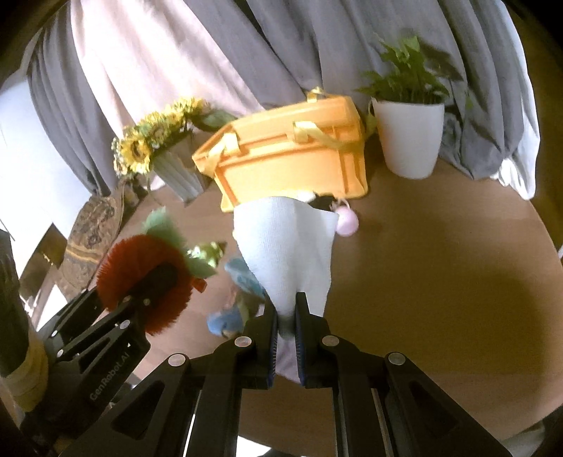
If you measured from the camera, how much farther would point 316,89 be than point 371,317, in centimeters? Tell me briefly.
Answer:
by 14.8 cm
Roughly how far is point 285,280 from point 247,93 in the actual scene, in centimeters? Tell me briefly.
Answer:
I get 59.1 cm.
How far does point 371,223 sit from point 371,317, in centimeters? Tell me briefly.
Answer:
Roughly 15.1 cm.
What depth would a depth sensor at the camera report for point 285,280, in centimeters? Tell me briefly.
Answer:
Point 285,280 sits about 11.0 cm away.
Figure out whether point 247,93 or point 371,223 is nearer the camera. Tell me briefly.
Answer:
Looks like point 371,223.
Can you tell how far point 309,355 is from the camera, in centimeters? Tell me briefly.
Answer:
Looks like 7.0 cm.
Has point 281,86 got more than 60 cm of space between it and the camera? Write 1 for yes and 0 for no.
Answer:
0
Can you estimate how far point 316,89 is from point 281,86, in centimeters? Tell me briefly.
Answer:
Roughly 9.7 cm in a straight line.
